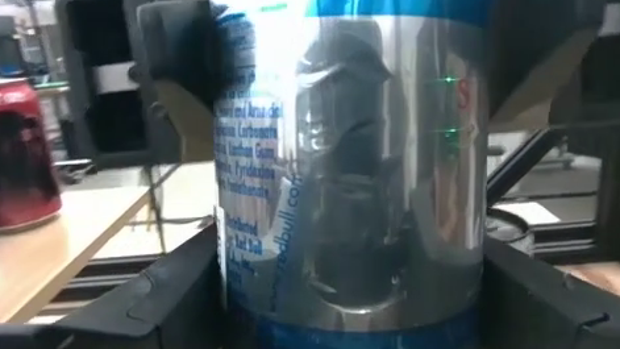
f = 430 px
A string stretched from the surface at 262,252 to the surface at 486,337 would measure 0.05 meters.
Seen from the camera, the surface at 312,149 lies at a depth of 0.07 meters.
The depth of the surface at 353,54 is 0.06 meters.
